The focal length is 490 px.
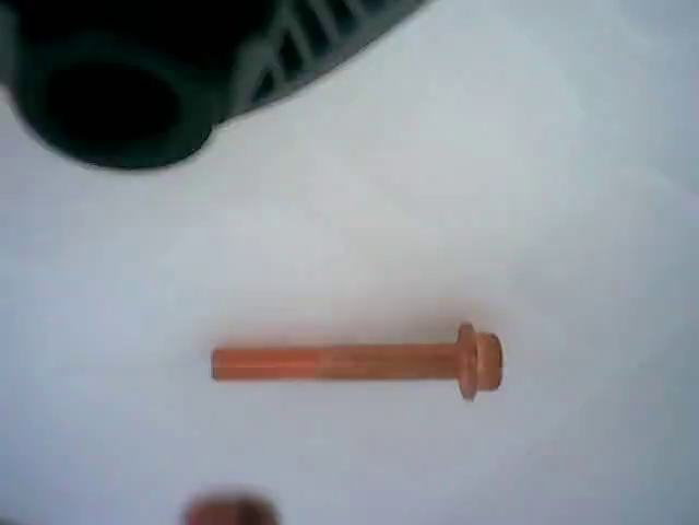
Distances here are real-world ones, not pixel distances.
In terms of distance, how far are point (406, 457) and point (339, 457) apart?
37 mm

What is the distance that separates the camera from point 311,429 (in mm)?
272

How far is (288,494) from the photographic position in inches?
10.55

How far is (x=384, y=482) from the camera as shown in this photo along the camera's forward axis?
0.881ft

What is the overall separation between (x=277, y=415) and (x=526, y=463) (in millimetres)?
138

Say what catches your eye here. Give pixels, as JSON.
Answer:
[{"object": "loose copper bolt", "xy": [350, 361]}, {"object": "black sleeve", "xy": [103, 105]}]

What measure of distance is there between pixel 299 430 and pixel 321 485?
31mm

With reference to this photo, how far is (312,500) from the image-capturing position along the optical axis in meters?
0.267

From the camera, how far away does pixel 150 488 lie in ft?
0.881

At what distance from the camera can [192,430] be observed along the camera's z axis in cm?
27.4

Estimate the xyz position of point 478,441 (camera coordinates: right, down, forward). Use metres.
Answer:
(0.064, 0.097, 0.270)

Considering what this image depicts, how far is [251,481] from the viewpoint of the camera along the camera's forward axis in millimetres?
270

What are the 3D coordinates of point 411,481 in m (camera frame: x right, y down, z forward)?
(0.027, 0.119, 0.269)

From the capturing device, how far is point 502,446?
0.269 meters
